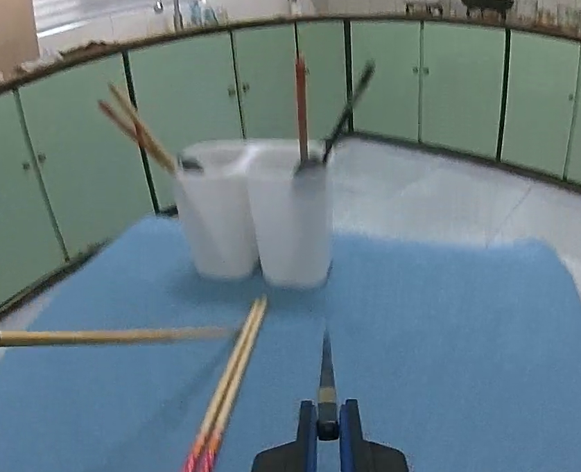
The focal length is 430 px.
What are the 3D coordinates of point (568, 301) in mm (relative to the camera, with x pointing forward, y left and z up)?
(350, -272, -56)

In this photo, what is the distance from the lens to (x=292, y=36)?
2006 mm

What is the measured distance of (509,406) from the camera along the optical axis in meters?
0.26

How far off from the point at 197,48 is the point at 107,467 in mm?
1679

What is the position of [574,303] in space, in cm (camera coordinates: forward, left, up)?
(34.7, -27.7, -5.7)

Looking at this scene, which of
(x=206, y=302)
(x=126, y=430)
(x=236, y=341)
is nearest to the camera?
(x=126, y=430)

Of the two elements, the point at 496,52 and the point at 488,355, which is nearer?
the point at 488,355

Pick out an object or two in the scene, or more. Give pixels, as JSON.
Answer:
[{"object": "bamboo chopstick", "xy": [105, 336]}]

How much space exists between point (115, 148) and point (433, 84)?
1.60 metres

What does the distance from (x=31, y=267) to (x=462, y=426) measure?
5.043ft

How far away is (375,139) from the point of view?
2.51 metres

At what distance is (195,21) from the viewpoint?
210.9 cm

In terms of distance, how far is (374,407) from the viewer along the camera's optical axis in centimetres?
27.5

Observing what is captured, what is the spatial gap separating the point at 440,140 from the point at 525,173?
1.668 ft

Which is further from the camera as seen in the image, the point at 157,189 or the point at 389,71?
the point at 389,71

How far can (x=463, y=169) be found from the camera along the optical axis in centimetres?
204.6

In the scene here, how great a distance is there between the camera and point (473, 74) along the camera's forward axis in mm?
1913

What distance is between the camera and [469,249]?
445 millimetres
